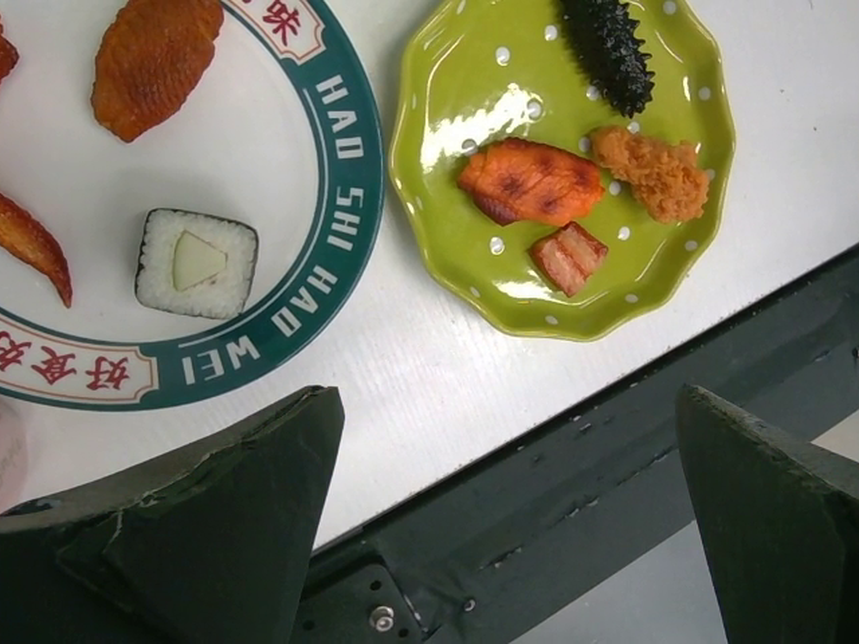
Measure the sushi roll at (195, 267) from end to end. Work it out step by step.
Real span ≈ 4.0 cm
Endpoints: (188, 314), (205, 215)
Apparent span = sqrt((205 - 188)^2 + (314 - 215)^2) = 100 px
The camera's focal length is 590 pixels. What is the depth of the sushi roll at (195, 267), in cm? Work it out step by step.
Distance = focal length * real span / apparent span = 590 * 4.0 / 100 = 23.6 cm
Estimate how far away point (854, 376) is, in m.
0.46
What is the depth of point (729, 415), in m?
0.12
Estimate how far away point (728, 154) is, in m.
0.33
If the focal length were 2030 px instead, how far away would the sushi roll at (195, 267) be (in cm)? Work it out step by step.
Distance = focal length * real span / apparent span = 2030 * 4.0 / 100 = 81.2 cm
